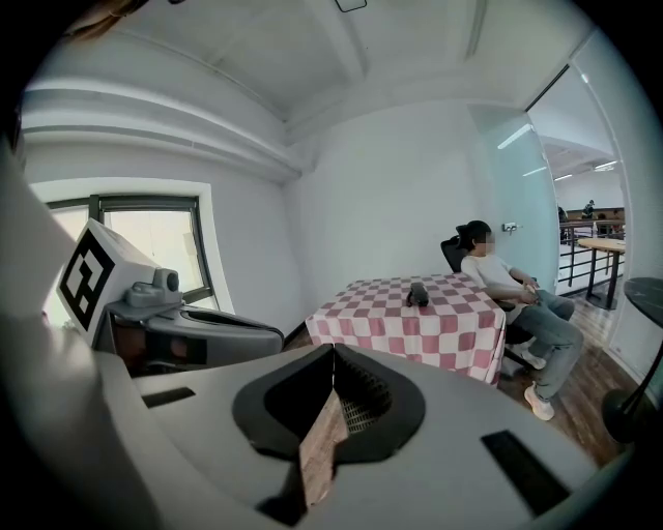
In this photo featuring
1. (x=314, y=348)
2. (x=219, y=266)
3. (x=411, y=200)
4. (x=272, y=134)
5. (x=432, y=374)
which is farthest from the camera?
(x=272, y=134)

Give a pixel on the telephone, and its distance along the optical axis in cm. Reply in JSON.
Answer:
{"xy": [418, 293], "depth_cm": 62.8}

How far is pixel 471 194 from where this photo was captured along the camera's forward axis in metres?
1.155

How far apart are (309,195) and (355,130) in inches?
36.92

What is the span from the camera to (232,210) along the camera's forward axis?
1.251 m

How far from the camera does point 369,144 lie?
1.430 m

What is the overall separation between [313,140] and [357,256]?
1.564 m

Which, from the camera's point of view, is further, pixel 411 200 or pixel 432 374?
pixel 411 200

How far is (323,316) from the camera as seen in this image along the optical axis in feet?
2.313

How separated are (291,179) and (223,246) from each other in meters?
1.248

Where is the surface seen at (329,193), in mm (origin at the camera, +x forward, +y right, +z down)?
(1705, -44, -835)

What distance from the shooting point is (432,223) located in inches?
53.91

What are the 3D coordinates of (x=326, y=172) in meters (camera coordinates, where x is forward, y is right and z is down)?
(1.671, -0.081, -1.091)

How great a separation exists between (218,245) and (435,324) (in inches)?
59.12

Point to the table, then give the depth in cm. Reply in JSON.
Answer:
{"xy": [415, 331], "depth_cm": 52.6}

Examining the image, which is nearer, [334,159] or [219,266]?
[219,266]

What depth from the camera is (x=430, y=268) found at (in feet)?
4.748

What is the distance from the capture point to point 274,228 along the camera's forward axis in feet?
5.734

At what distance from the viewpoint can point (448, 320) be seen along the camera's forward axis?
467 mm
